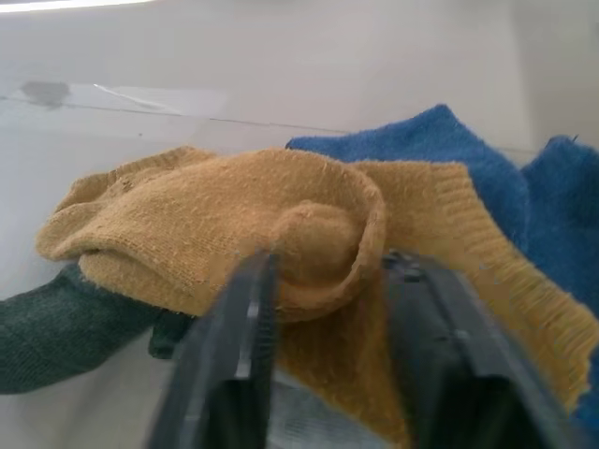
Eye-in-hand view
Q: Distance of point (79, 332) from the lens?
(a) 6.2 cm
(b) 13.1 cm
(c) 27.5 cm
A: (b)
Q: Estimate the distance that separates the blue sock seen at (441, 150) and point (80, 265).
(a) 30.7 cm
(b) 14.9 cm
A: (b)
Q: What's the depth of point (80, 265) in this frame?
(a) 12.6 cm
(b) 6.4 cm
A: (a)
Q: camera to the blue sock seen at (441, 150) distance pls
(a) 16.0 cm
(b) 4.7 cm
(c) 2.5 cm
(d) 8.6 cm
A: (a)
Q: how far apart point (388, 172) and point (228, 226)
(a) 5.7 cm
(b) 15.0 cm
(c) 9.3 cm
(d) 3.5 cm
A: (a)
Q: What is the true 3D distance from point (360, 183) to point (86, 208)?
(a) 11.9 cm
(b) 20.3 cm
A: (a)
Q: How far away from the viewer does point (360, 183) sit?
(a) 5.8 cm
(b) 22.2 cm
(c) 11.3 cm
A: (c)
